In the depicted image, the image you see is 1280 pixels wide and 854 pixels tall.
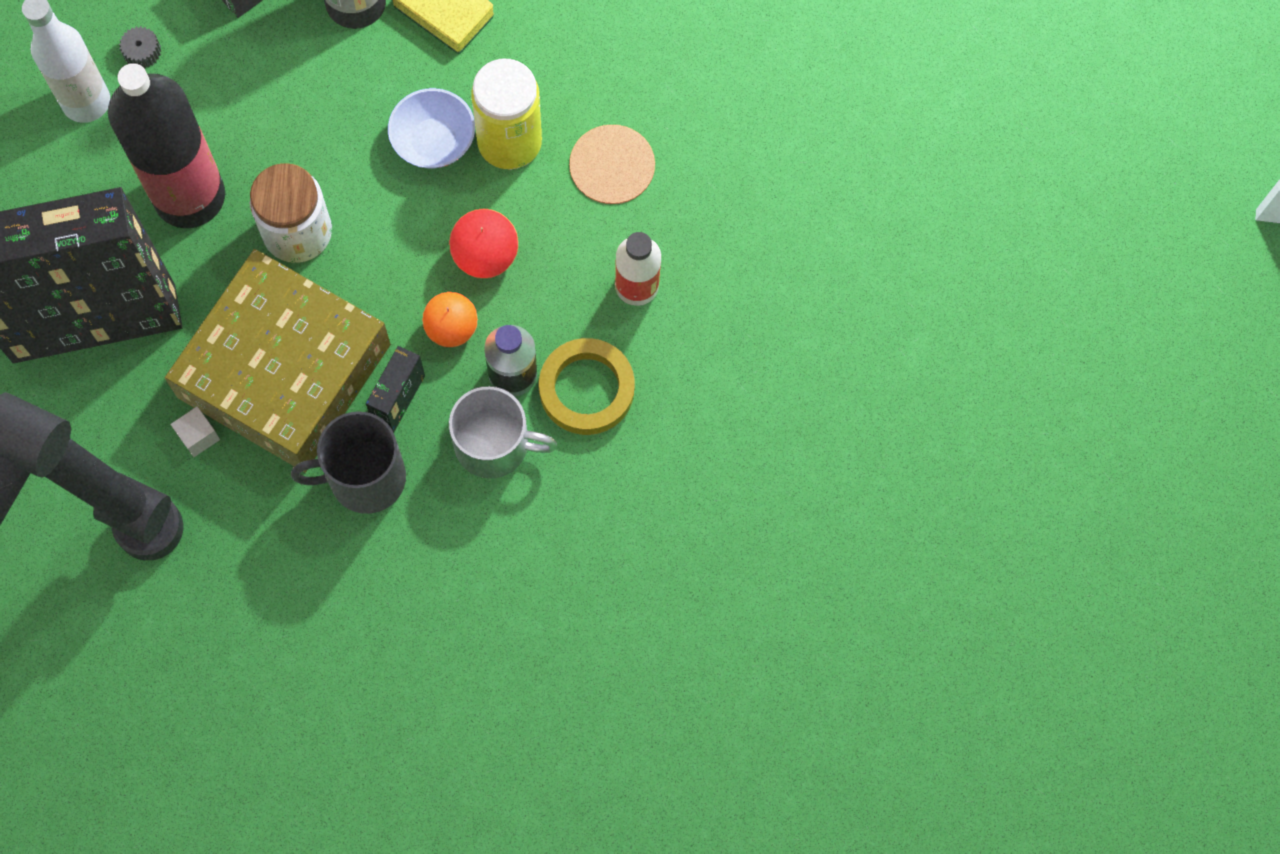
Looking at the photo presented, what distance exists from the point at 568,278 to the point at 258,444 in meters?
0.415

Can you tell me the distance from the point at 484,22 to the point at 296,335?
0.485 meters

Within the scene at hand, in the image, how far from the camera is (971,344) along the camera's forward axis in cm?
240.6

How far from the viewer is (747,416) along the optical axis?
2.374 meters

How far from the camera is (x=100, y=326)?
2.329 meters

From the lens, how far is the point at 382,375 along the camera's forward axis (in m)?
2.302

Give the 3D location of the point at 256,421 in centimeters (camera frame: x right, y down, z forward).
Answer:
(-43.3, -0.6, 228.0)

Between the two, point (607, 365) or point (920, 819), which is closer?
point (920, 819)

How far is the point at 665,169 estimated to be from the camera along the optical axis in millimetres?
2465

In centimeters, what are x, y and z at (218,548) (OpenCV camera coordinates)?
(-48.3, 13.9, 231.5)

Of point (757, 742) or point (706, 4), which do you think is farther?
point (706, 4)

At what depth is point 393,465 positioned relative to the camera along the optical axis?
2.235 meters

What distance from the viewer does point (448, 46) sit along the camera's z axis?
8.214 ft

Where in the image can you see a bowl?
[431,128]

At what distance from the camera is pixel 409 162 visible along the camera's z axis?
2.426 meters

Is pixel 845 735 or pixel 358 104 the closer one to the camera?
pixel 845 735

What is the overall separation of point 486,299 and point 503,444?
0.601 feet

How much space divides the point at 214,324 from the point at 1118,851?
46.30 inches

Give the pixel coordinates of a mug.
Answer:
(493, 433)
